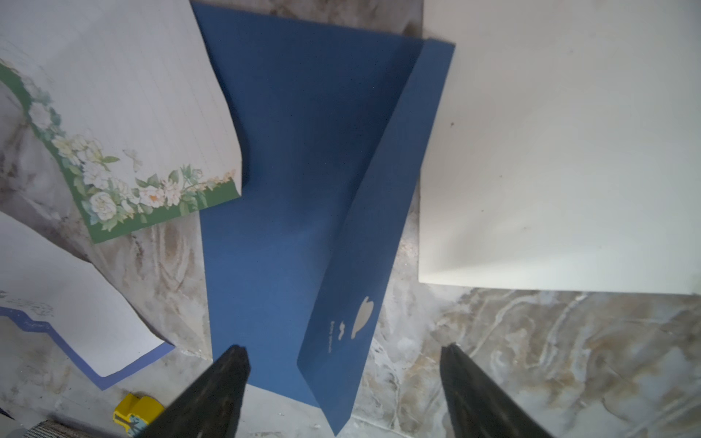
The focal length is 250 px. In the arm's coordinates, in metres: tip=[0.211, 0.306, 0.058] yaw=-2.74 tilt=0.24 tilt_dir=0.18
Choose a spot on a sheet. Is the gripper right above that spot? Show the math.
Sheet: at (560, 177)
Spot straight below the gripper: (357, 315)
Offset right in the picture: about 0.074 m
Offset up in the picture: about 0.060 m
Picture right, in the arm's axes = (cos(yaw), sin(yaw)) = (cos(-2.74), sin(-2.74)) = (-0.920, -0.391)
Picture up, in the arm's axes = (-sin(yaw), cos(yaw)) = (0.391, -0.920)
Move = offset right * picture right + offset up * picture up = 0.074 * (-0.920, -0.391) + 0.060 * (0.391, -0.920) = (-0.045, -0.084) m
Target = tip + move = (0.211, 0.306) + (-0.045, -0.084) = (0.166, 0.222) m
Length of the move = sqrt((-0.045)^2 + (-0.084)^2) = 0.095 m
Lined up (within 0.02 m)? 0.095 >= 0.02, so no
